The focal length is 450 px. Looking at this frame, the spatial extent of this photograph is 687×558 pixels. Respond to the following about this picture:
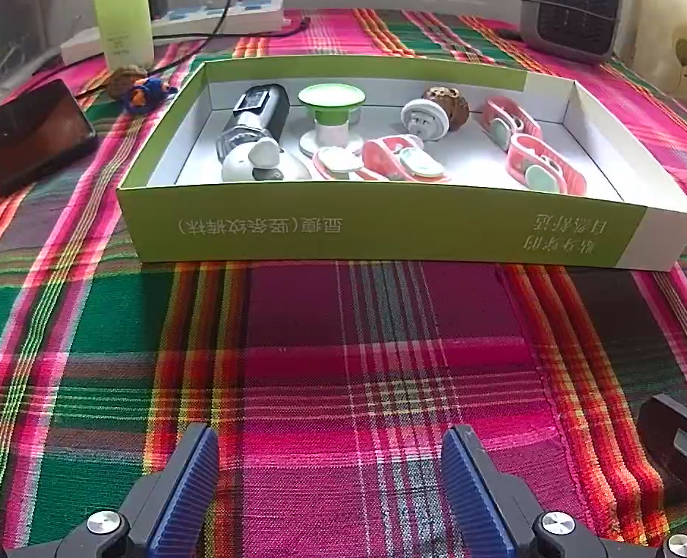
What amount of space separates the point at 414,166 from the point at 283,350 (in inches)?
3.60

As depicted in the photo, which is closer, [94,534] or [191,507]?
[94,534]

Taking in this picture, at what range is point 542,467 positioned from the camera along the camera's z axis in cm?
11.6

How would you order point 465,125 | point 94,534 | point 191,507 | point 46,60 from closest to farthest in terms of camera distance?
point 94,534 → point 191,507 → point 465,125 → point 46,60

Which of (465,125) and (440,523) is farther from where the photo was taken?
(465,125)

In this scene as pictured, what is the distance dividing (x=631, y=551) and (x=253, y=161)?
18.0 cm

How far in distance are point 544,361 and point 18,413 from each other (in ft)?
0.604

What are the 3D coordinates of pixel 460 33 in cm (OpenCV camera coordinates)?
(13.4, -28.3, 45.2)

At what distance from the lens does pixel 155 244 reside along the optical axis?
0.532 feet

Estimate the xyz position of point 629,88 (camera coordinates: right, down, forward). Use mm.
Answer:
(312, -216, 392)

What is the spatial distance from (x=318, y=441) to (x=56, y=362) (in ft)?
0.326

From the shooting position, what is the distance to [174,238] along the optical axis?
16.0 cm

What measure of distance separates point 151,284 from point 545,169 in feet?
0.606

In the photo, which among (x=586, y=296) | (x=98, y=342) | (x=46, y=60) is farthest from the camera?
(x=46, y=60)

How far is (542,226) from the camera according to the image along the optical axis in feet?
0.521

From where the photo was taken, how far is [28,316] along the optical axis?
15.2 centimetres

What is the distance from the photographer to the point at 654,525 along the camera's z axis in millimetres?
100

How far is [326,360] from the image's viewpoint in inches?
5.62

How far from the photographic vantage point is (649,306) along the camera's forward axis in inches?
6.44

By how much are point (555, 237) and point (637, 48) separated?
0.738m

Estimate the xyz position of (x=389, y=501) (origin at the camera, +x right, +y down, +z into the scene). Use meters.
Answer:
(0.013, 0.059, 0.110)

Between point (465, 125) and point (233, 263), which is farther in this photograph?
point (465, 125)

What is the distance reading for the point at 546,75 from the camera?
25.3cm
